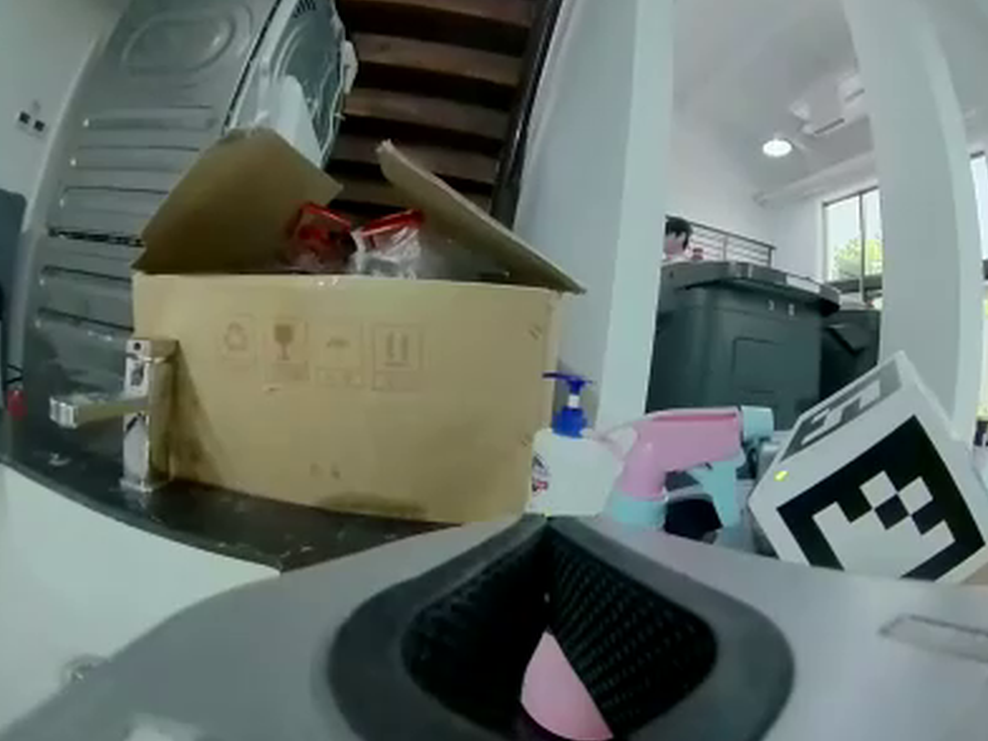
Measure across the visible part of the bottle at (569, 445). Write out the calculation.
True size ≈ 6.6 cm
Opposite edges: (535, 441), (610, 450)
Apparent size = √((610 - 535)² + (450 - 441)²) = 76 px
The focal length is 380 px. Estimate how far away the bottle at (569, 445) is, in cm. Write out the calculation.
Distance from the camera = focal length · true size / apparent size = 380 · 6.6 / 76 = 33.0 cm
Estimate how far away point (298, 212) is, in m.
0.66
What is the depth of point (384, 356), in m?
0.37
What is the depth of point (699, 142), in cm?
593.7
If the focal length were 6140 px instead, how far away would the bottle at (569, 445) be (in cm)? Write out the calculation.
Distance from the camera = focal length · true size / apparent size = 6140 · 6.6 / 76 = 533.2 cm
